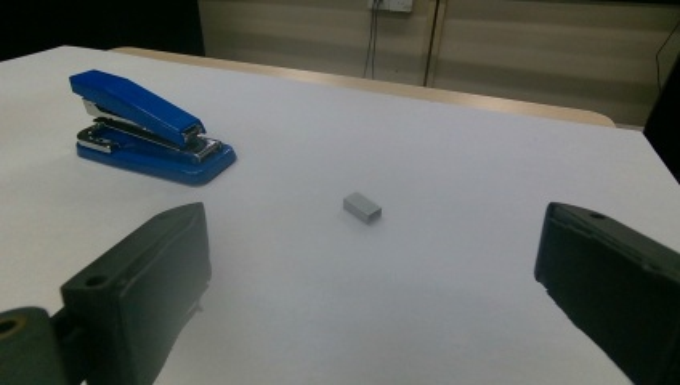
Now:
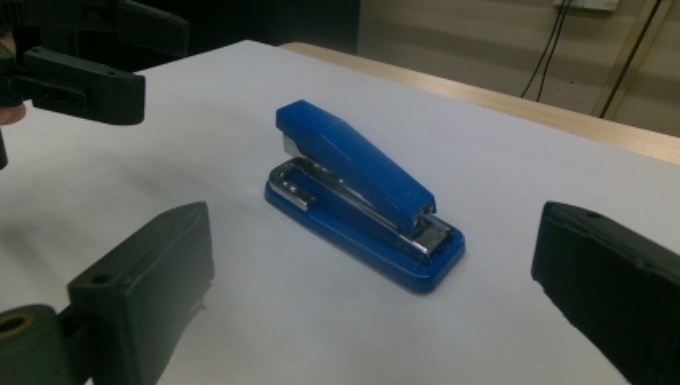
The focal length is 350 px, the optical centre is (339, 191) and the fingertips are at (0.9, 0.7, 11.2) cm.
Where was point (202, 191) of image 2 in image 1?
[13, 160]
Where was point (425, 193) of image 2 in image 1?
[191, 117]
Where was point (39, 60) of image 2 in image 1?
out of view
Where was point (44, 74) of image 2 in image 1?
out of view
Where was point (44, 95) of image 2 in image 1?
out of view
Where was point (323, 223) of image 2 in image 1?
[125, 159]
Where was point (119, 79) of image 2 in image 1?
out of view
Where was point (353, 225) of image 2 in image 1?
[149, 154]
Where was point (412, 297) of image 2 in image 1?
[192, 189]
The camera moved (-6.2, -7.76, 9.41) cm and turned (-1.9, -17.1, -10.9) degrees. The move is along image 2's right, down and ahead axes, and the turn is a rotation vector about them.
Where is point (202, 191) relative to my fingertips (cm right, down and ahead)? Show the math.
In image 1: (13, 160)
Lens distortion: small
Corrected for the turn = (13, 160) rotated by (1.9, 17.1, 10.9) degrees = (178, 114)
Shift in y = 114 - 191 = -77 px
Pixels from centre = 114 - 191 = -77 px
Depth = (focal length * move down - pixels from centre * move ahead) / shift = (350 * (-7.76) - (-77) * 9.41) / (-77) = (-2716 - (-724.57)) / (-77) = -1991.43 / (-77) = 25.9 cm
Right of the camera = (x - centre x) * depth / focal length = (202 - 339) * 25.9 / 350 = -10.1 cm
Down from the camera = (y - centre y) * depth / focal length = (191 - 191) * 25.9 / 350 = 0.0 cm
From the fingertips = (right, down, depth) - fingertips = (-10.1, 0.0, 25.9) - (0.9, 0.7, 11.2) = (-11.0, -0.7, 14.7) cm
Would the fingertips close on that exact spot? no
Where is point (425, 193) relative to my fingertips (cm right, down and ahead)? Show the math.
In image 1: (191, 117)
Lens distortion: small
Corrected for the turn = (191, 117) rotated by (1.9, 17.1, 10.9) degrees = (318, 95)
Shift in x = 318 - 425 = -107 px
Pixels from centre = 318 - 339 = -21 px
Depth = (focal length * move right - pixels from centre * move ahead) / shift = (350 * (-6.2) - (-21) * 9.41) / (-107) = (-2170 - (-197.61)) / (-107) = -1972.39 / (-107) = 18.4 cm
Right of the camera = (x - centre x) * depth / focal length = (425 - 339) * 18.4 / 350 = 4.5 cm
Down from the camera = (y - centre y) * depth / focal length = (193 - 191) * 18.4 / 350 = 0.1 cm
From the fingertips = (right, down, depth) - fingertips = (4.5, 0.1, 18.4) - (0.9, 0.7, 11.2) = (3.6, -0.6, 7.2) cm
Would the fingertips close on that exact spot? no
